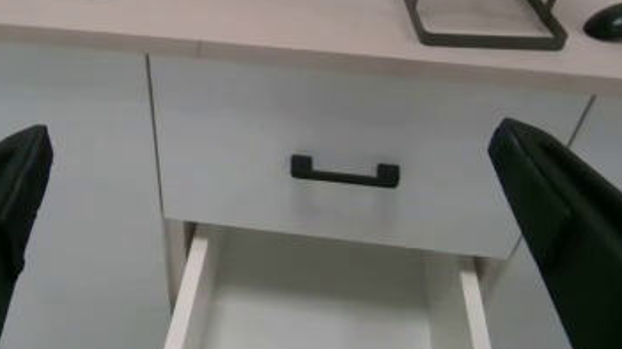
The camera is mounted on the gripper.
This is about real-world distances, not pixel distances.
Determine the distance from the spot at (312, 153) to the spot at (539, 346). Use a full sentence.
The segment joining the spot at (312, 153) and the spot at (539, 346) has a length of 40 cm.
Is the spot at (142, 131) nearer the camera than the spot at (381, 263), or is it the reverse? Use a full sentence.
Of the spot at (381, 263) and the spot at (142, 131), the one nearer the lens is the spot at (142, 131).
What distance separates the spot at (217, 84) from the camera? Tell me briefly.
The depth at the spot at (217, 84) is 52 cm.
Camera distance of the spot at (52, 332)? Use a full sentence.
The distance from the camera to the spot at (52, 332) is 79 cm.
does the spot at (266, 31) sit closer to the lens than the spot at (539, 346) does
yes
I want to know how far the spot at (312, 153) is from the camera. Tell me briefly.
The depth of the spot at (312, 153) is 56 cm.
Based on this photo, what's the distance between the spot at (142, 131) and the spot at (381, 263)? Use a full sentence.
The distance separating the spot at (142, 131) and the spot at (381, 263) is roughly 43 cm.
